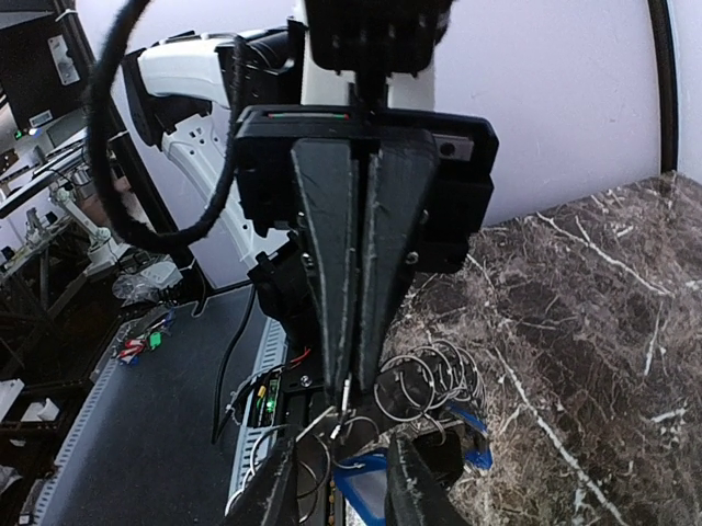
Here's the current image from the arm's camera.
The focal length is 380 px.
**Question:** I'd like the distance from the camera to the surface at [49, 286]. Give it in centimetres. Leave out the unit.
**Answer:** 287.2

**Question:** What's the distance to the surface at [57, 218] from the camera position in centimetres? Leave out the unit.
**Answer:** 309.2

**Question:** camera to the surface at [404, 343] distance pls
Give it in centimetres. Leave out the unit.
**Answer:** 45.3

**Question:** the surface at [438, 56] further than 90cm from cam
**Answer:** No.

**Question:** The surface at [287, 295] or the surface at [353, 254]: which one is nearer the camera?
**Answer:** surface at [353, 254]

